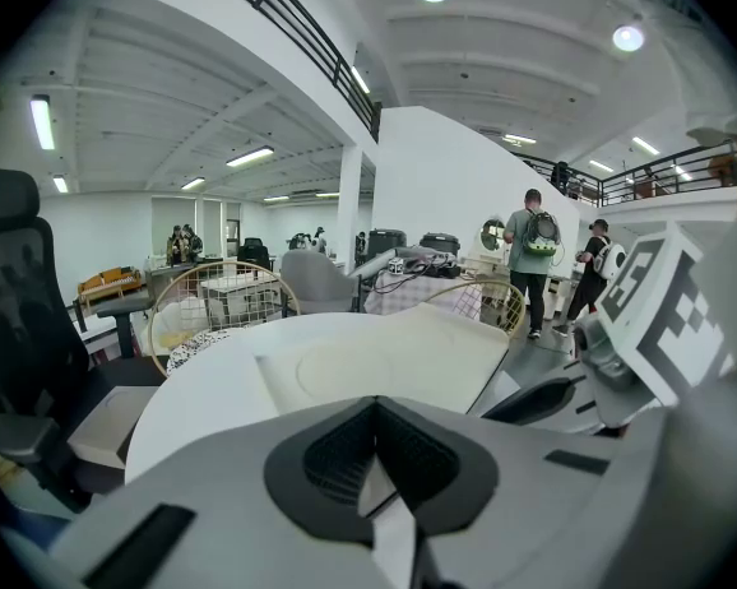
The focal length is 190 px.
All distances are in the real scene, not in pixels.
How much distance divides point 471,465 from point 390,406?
5.0 cm

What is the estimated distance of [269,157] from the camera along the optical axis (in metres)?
3.405

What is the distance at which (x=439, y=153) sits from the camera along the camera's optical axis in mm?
3030

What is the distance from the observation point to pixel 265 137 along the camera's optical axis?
8.412 feet

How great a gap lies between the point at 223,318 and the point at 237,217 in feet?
16.736

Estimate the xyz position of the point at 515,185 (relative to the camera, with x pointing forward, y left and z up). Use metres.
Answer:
(2.761, -2.682, 2.053)

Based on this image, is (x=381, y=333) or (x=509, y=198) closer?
(x=381, y=333)

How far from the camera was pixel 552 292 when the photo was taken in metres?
2.449

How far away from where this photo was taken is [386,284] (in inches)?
45.94

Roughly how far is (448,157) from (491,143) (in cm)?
90.8

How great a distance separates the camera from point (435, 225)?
3336 mm

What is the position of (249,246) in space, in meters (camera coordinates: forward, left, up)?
(2.961, 2.020, 0.825)

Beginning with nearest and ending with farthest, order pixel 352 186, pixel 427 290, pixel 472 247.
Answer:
pixel 427 290, pixel 352 186, pixel 472 247

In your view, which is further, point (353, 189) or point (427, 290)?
point (353, 189)

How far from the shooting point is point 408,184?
332.2 cm

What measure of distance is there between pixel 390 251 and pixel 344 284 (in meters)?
0.440

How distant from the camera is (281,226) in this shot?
17.875 ft

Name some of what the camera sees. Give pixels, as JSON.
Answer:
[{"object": "box lid", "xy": [389, 362]}]
